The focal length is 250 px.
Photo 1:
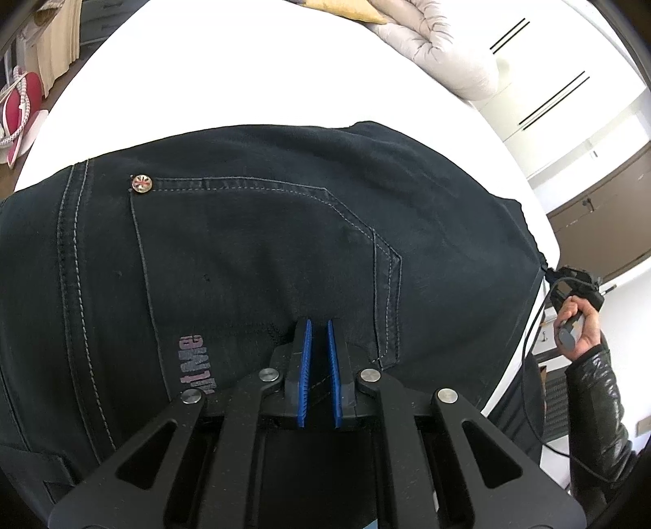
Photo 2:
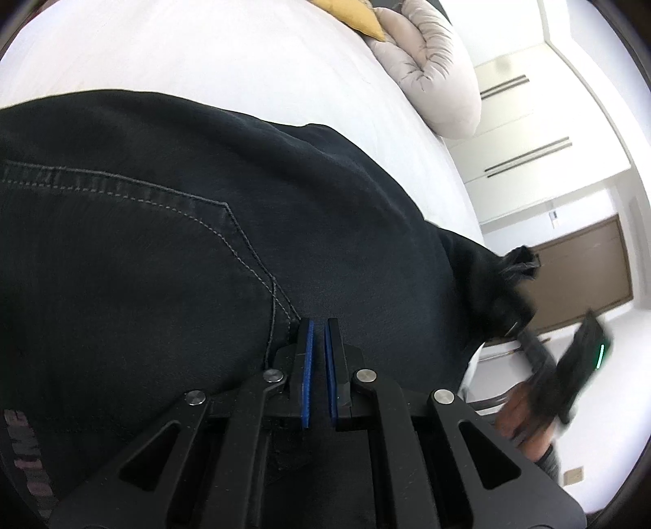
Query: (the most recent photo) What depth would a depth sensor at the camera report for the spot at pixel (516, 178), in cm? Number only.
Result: 184.5
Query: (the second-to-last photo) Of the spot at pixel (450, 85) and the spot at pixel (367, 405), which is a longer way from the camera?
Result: spot at pixel (450, 85)
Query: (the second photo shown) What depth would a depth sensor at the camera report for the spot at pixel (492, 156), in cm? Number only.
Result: 193.8
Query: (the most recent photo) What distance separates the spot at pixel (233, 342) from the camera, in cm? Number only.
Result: 10.2
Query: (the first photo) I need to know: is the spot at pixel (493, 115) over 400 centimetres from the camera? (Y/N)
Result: N.
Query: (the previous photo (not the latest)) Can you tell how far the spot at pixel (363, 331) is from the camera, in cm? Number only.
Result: 14.3
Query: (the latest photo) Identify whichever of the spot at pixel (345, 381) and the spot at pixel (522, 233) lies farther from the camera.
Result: spot at pixel (522, 233)
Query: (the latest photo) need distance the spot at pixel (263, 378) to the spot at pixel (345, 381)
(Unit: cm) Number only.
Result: 2.8
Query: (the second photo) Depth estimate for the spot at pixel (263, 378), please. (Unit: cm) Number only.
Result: 7.9
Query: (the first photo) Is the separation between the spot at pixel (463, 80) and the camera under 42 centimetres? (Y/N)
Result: N.
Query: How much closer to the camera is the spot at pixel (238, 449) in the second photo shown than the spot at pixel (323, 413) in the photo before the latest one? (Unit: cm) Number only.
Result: 6.0
